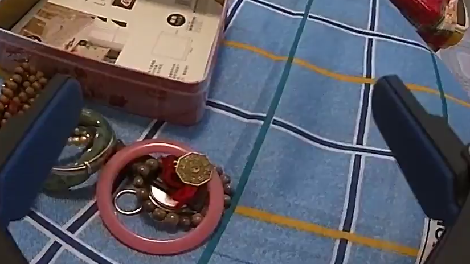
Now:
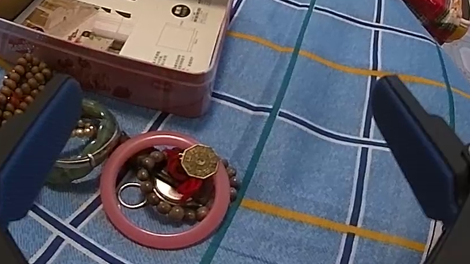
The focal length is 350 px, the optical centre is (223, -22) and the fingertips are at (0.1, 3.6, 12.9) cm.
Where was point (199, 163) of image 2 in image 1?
[194, 170]
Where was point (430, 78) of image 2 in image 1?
[424, 85]
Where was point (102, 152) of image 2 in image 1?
[98, 160]
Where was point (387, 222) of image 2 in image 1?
[380, 228]
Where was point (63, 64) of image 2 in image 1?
[60, 72]
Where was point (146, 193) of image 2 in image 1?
[142, 200]
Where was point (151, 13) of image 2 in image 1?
[147, 22]
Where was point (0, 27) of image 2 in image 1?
out of view
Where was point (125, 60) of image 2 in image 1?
[120, 69]
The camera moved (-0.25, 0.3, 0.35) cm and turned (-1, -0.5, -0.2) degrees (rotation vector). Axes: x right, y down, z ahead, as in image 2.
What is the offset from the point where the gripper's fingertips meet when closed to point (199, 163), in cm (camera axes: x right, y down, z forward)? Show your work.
Match in image 1: (194, 170)
Lens distortion: too large to triangulate
Depth: about 18.9 cm
Right of the camera: about -1.4 cm
Down from the camera: about 11.1 cm
Offset = (right, down, depth) - fingertips = (-1.4, 11.1, 18.9) - (0.1, 3.6, 12.9) = (-1.5, 7.5, 6.0) cm
Is that point where the fingertips would close? no
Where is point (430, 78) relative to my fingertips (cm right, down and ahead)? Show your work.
Match in image 1: (424, 85)
Lens distortion: too large to triangulate
Depth: about 27.5 cm
Right of the camera: about 19.3 cm
Down from the camera: about 9.3 cm
Offset = (right, down, depth) - fingertips = (19.3, 9.3, 27.5) - (0.1, 3.6, 12.9) = (19.2, 5.7, 14.6) cm
Is that point where the fingertips would close? no
